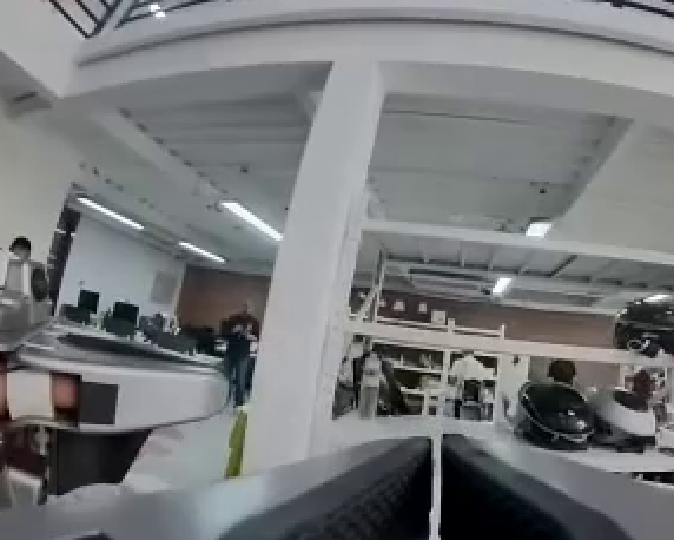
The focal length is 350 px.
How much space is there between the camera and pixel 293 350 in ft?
4.632

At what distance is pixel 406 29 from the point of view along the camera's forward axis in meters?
1.624

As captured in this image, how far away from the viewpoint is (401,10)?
1.594m

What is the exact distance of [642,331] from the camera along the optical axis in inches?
43.84

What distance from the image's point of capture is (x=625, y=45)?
1.224 m

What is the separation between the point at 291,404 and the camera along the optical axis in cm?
137.6

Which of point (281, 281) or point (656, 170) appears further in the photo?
point (656, 170)

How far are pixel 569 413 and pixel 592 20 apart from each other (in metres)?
1.922

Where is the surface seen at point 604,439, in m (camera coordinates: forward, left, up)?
(1.122, -1.066, -0.742)

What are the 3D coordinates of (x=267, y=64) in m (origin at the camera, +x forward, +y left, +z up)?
(1.877, 0.435, 1.132)

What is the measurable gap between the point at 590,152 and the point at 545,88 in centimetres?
106.0

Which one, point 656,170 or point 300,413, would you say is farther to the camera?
point 656,170

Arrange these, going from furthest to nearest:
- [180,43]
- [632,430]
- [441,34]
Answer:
[180,43] > [441,34] > [632,430]

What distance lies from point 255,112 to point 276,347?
2.195 metres

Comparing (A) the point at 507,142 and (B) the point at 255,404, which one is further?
(A) the point at 507,142

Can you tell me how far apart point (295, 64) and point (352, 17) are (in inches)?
16.02

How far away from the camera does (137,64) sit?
229.1 cm

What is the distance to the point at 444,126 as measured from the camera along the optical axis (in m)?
2.368

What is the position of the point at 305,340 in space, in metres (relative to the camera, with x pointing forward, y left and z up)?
(1.404, 0.128, -0.274)

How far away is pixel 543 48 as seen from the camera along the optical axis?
1366 millimetres

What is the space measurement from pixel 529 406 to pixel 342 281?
0.972 metres

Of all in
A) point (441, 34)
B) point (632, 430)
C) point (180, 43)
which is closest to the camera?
point (632, 430)

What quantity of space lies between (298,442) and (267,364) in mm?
323
